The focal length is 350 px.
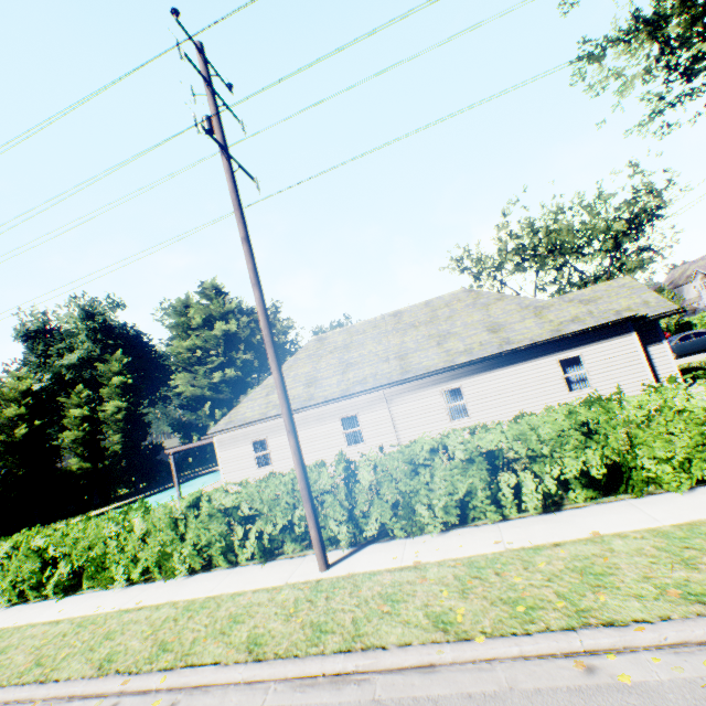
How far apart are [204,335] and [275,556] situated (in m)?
44.6

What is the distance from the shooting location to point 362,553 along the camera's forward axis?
22.9 ft

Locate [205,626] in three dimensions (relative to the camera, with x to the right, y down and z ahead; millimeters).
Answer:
(-2427, 4499, 5816)

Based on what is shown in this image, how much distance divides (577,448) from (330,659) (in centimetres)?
531

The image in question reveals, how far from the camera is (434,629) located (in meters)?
4.28

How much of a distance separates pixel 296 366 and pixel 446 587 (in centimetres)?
1692

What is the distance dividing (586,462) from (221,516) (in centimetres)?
777

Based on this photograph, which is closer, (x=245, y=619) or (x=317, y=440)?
(x=245, y=619)

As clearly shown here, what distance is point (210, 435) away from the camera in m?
18.6

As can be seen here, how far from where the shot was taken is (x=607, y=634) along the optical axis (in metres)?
3.53

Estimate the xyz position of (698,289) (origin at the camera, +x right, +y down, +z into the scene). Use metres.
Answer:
(62.52, -11.47, 63.81)

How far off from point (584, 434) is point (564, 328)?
9.42m

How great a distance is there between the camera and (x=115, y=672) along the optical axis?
5.20m

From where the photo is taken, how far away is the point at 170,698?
4496 millimetres

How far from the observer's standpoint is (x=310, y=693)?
397cm

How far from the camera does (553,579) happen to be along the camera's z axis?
15.1 feet

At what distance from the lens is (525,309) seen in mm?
17141

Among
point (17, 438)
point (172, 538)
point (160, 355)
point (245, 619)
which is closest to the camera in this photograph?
point (245, 619)

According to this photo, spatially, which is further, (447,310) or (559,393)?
(447,310)

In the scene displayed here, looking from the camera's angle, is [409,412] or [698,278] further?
[698,278]

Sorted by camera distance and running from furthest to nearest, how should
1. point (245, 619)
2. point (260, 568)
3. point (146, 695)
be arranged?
1. point (260, 568)
2. point (245, 619)
3. point (146, 695)

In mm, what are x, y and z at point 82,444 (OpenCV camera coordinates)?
(-27619, 9281, 36000)

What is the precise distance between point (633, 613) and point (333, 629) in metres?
3.54
